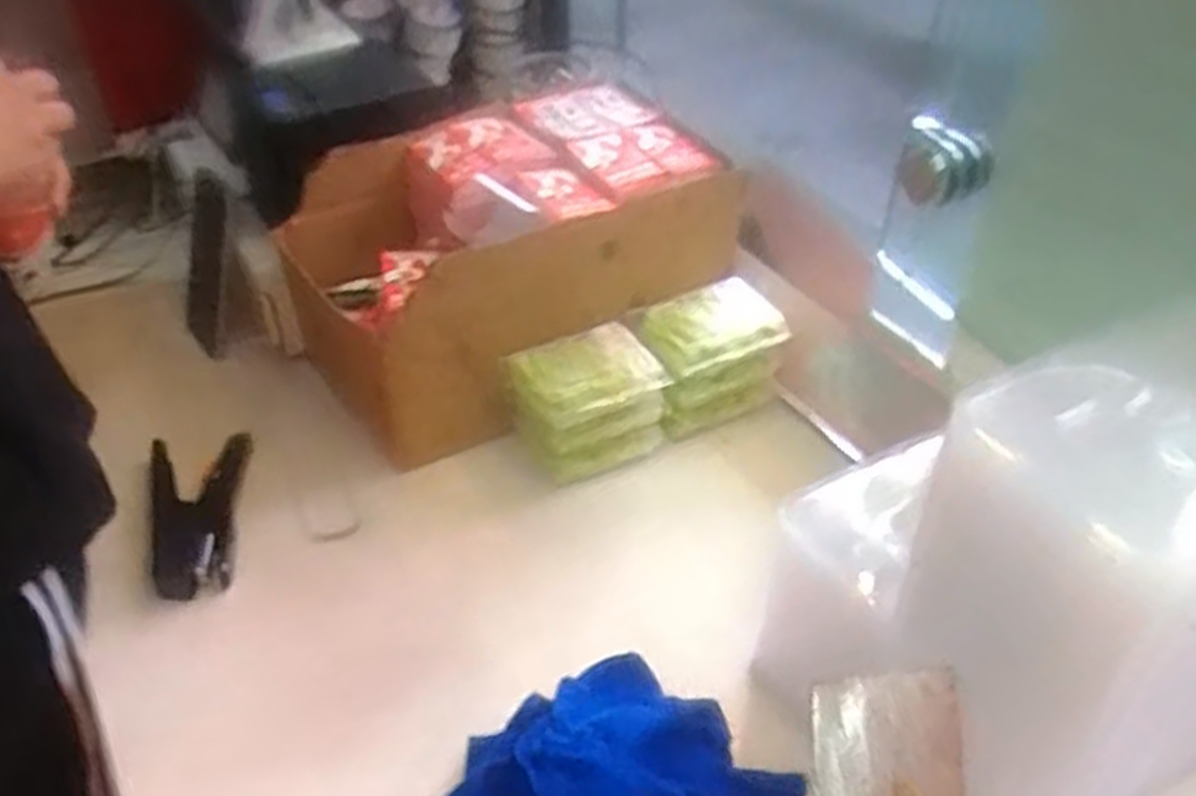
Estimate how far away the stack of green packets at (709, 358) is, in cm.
88.8
